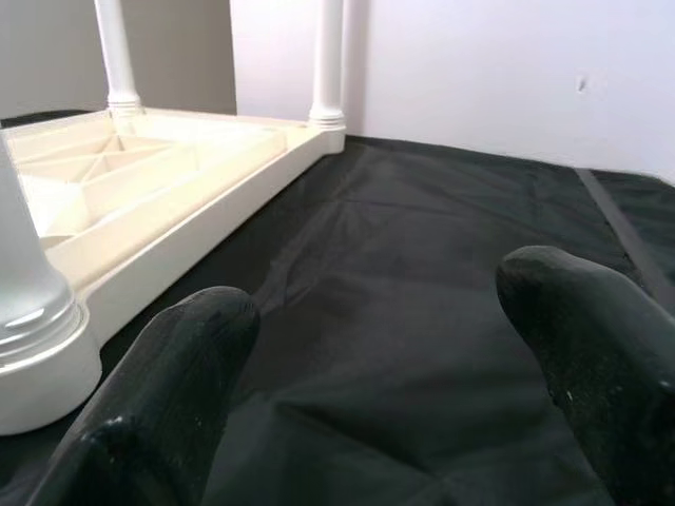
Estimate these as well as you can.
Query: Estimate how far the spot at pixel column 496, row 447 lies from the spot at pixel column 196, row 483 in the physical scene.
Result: About 13.2 cm apart.
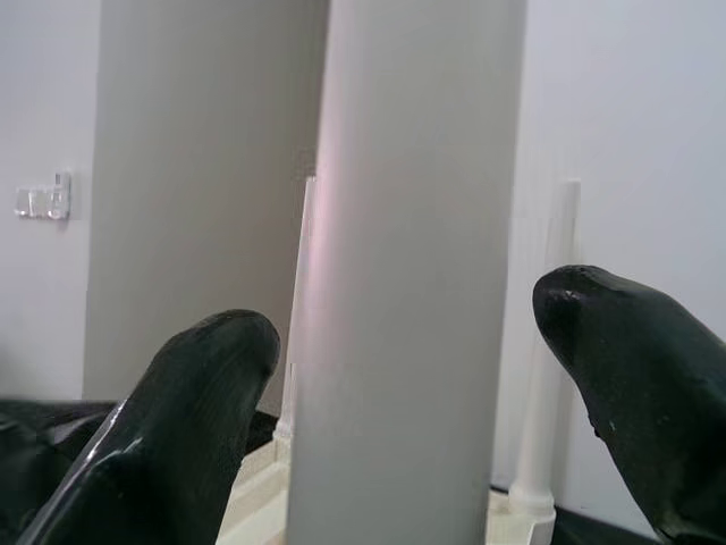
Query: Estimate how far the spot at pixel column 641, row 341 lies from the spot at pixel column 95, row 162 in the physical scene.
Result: About 96.5 cm apart.
